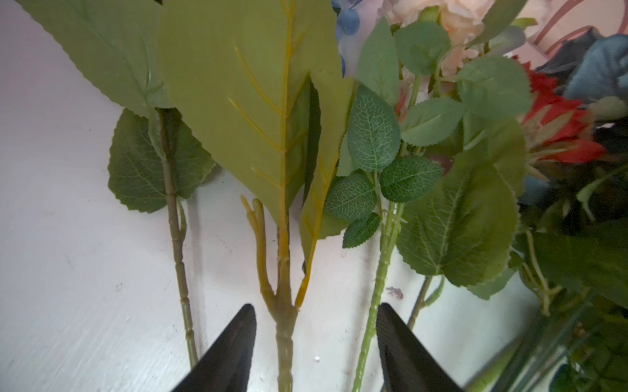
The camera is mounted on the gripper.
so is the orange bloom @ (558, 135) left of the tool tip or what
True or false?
false
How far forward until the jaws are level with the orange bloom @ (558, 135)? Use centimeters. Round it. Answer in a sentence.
Moving straight along its axis, the tool tip reaches the level of the orange bloom @ (558, 135) after 7 cm.
